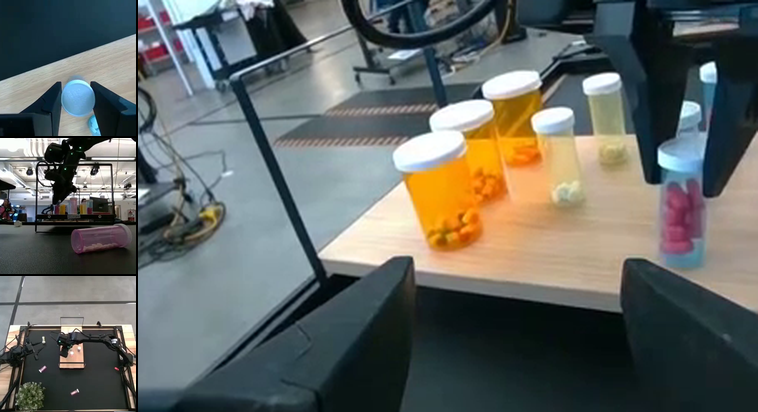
Prompt: Is the slim pink medicine bottle near (680, 217) to the gripper's left or to its right?
Response: right

Prompt: How far into the scene is the slim pink medicine bottle near (680, 217), counting from the camera? I need it in millimetres.
Response: 265

